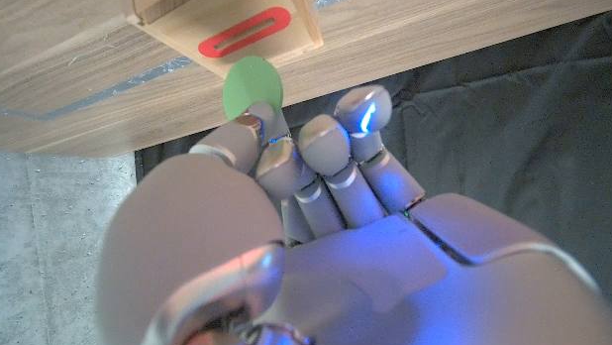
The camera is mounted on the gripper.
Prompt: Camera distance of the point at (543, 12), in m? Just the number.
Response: 0.369

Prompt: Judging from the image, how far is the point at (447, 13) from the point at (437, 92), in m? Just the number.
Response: 0.194

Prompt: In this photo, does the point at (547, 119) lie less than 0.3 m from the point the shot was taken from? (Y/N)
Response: N

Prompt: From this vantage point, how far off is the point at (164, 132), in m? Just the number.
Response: 0.542

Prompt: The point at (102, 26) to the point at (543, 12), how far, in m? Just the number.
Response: 0.620

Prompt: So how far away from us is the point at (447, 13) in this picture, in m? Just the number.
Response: 0.321

